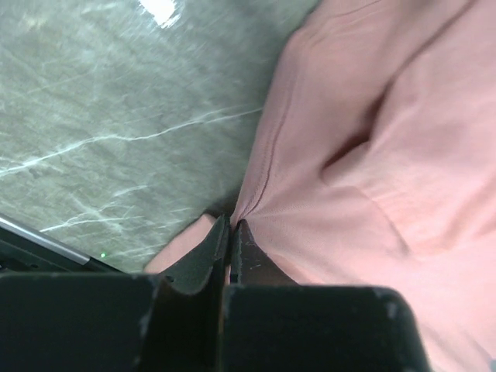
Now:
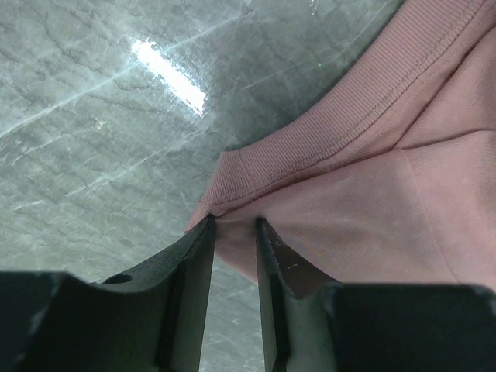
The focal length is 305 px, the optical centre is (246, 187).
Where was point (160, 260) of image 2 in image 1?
on the gripper
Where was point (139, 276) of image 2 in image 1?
on the gripper
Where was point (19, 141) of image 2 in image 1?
out of view
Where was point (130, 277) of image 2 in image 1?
on the gripper
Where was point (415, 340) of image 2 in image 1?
on the gripper
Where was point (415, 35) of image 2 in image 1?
out of view
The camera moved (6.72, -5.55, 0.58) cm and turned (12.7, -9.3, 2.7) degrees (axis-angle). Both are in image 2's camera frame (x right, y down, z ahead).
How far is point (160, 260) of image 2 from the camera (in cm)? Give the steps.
In image 1: it moves with the camera, so can't triangulate
Estimated depth ≈ 9.0 cm
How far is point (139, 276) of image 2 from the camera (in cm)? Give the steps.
In image 1: it moves with the camera, so can't triangulate
Estimated depth ≈ 7.7 cm
